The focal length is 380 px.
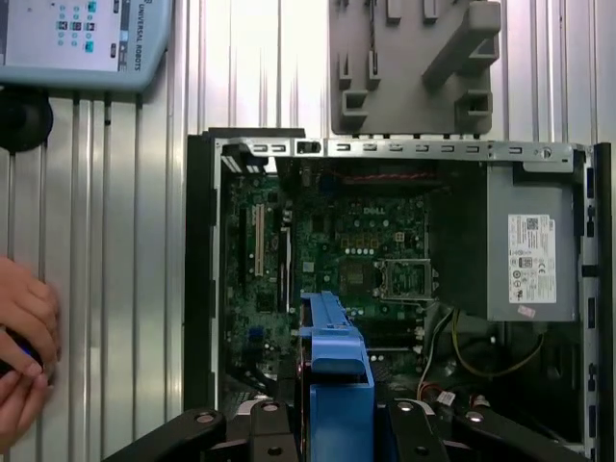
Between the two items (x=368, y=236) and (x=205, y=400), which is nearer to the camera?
(x=205, y=400)

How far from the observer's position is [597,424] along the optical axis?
32.2cm

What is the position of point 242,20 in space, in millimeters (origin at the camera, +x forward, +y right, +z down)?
(496, -83, -281)

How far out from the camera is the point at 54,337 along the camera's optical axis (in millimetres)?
463

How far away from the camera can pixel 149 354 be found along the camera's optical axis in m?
0.479

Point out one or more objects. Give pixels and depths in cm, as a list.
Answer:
- motherboard (356, 242): 46.8 cm

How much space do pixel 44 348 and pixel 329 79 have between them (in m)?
0.479

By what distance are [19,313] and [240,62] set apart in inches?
15.79

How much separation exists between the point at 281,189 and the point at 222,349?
0.664 ft

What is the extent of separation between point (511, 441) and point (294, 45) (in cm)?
50.4

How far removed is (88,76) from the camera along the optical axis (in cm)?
45.1

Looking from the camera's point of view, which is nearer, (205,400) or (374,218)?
(205,400)

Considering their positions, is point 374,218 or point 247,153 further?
point 374,218

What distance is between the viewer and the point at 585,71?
506 mm

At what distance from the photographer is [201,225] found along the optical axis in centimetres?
31.1

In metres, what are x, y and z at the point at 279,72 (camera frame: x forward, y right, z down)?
(0.495, -0.034, -0.211)

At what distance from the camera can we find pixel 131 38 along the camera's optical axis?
0.452m

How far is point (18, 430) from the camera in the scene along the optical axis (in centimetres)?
43.1
